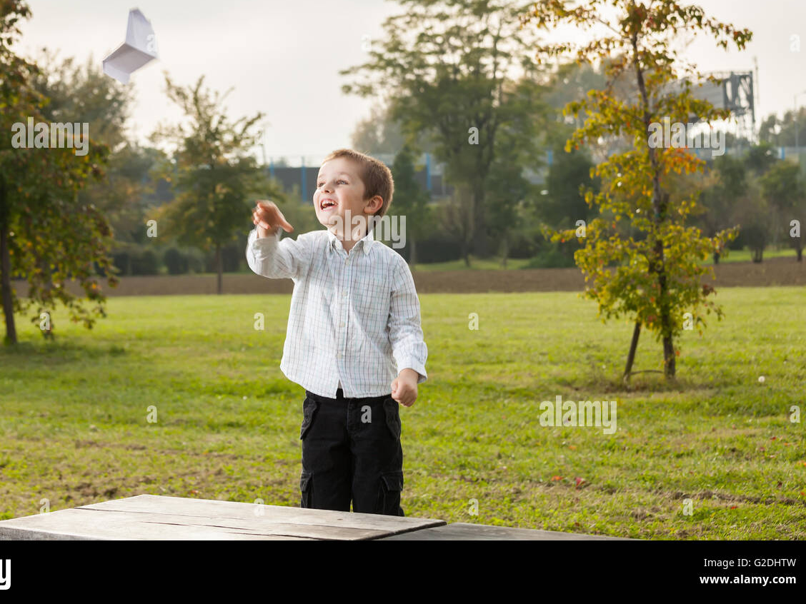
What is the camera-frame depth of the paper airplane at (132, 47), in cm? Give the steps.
Edges: (149, 20), (116, 80)
Real size across the view ≈ 22.7 cm
Size in pixels = sqrt((149 - 116)^2 + (80 - 20)^2) = 68 px
Focal length ≈ 990 px
Depth = focal length * real size / size in pixels = 990 * 22.7 / 68 = 330.5 cm
